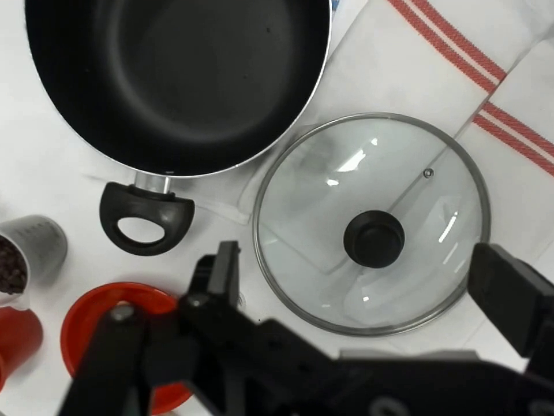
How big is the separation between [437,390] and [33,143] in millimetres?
502

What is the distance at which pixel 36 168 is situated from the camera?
0.478m

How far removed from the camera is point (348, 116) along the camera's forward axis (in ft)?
1.421

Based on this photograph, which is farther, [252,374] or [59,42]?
[59,42]

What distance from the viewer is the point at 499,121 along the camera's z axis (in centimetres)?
42.7

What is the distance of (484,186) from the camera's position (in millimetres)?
438

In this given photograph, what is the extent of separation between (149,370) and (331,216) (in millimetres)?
372

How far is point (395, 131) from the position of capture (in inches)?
17.23

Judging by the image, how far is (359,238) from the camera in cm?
40.4

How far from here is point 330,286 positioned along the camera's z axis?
0.487 metres

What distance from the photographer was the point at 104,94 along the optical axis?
0.414 meters

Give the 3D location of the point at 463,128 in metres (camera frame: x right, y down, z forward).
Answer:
(0.189, -0.081, 0.432)

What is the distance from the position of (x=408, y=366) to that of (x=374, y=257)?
31.6 centimetres

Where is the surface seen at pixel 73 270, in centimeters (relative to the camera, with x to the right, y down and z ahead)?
(-24.4, 7.5, 50.7)

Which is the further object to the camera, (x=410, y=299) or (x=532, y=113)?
(x=410, y=299)

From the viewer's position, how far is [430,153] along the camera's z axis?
0.440 metres

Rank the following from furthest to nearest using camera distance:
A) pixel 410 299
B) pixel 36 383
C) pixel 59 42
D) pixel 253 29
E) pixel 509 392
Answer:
pixel 36 383 → pixel 410 299 → pixel 253 29 → pixel 59 42 → pixel 509 392

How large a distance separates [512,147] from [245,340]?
42.9 centimetres

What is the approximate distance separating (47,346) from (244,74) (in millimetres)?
420

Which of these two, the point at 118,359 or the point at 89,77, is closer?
the point at 118,359

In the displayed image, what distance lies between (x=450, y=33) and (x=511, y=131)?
115 mm

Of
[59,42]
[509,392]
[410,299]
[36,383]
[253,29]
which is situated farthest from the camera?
[36,383]

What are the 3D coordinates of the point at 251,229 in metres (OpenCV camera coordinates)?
(-0.029, 0.024, 0.481)
